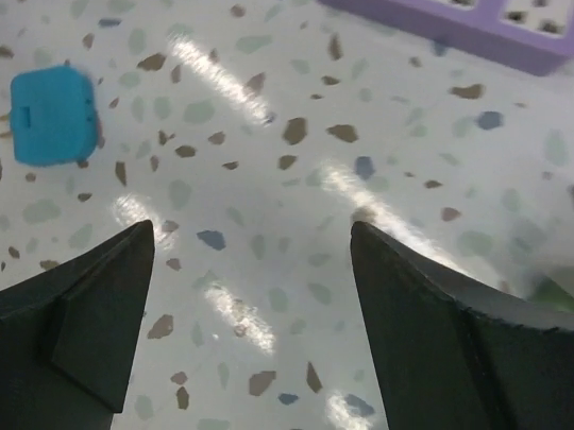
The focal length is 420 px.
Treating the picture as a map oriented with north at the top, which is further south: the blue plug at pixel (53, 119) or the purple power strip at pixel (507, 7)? the blue plug
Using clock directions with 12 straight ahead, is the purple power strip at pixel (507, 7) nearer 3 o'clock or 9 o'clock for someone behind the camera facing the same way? 3 o'clock
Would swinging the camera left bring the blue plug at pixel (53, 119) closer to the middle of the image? yes
